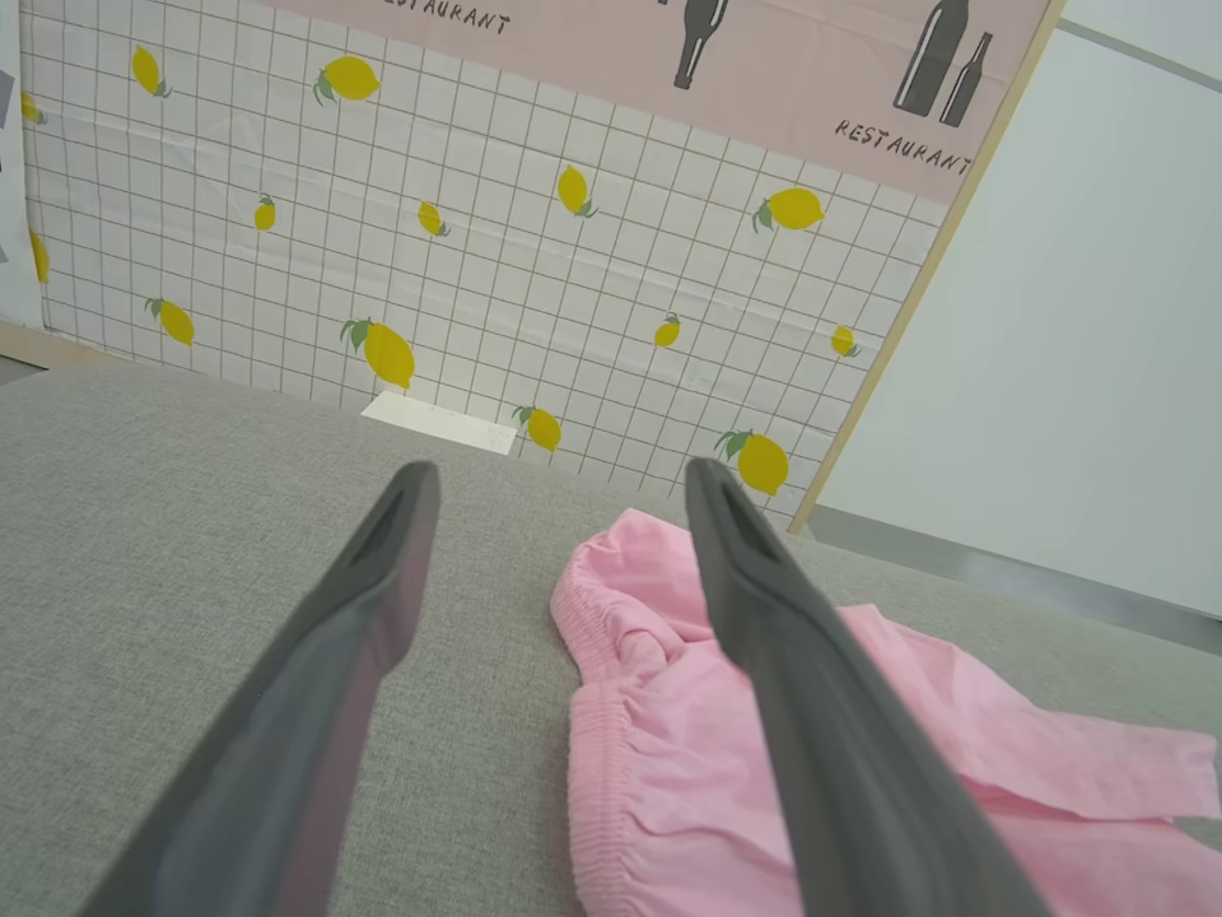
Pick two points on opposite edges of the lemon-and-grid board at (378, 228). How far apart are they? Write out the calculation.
Real size ≈ 124.3 cm
Edge pixels: (25, 135), (872, 359)
Size in pixels = sqrt((872 - 25)^2 + (359 - 135)^2) = 876 px
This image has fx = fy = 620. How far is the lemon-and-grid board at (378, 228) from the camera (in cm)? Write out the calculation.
Depth = focal length * real size / size in pixels = 620 * 124.3 / 876 = 88.0 cm
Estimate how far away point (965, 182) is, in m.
0.746
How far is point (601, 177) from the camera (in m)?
0.794
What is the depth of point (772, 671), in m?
0.071
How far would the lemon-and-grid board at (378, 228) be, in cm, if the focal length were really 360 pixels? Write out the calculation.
Depth = focal length * real size / size in pixels = 360 * 124.3 / 876 = 51.1 cm
